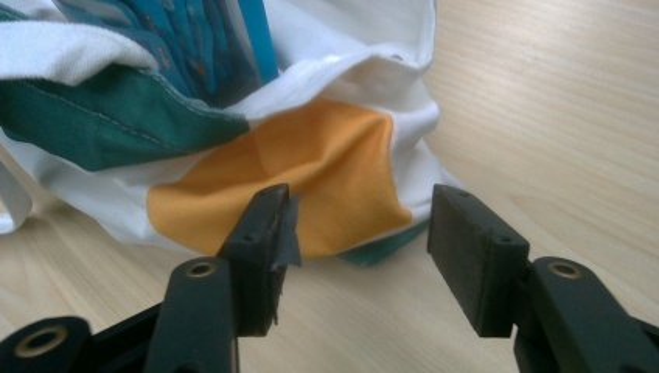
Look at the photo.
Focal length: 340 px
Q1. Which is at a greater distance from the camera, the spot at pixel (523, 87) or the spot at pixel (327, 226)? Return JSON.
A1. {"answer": "spot at pixel (523, 87)"}

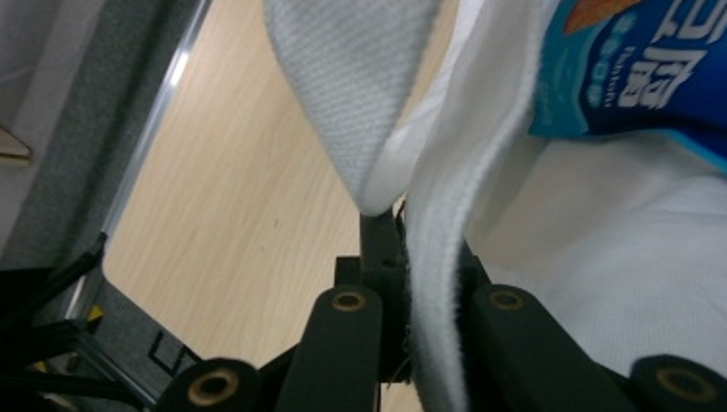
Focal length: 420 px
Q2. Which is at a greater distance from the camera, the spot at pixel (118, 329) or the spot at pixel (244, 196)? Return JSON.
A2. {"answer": "spot at pixel (118, 329)"}

